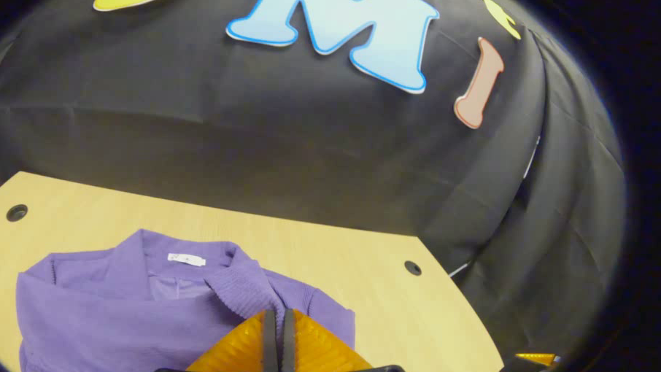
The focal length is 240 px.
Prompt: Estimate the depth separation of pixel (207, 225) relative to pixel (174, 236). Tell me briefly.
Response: Just about 6.8 cm.

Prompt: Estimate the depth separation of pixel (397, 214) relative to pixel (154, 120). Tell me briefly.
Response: Just about 29.3 cm.

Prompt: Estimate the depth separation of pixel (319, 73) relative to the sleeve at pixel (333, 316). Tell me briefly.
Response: Just about 7.7 cm.

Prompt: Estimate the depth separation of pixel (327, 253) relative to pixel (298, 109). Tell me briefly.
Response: Just about 6.7 cm.

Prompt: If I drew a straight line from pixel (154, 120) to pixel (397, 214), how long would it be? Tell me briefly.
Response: It comes to 61.6 cm.

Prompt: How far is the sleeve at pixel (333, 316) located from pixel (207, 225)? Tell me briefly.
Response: Close to 29.2 cm.

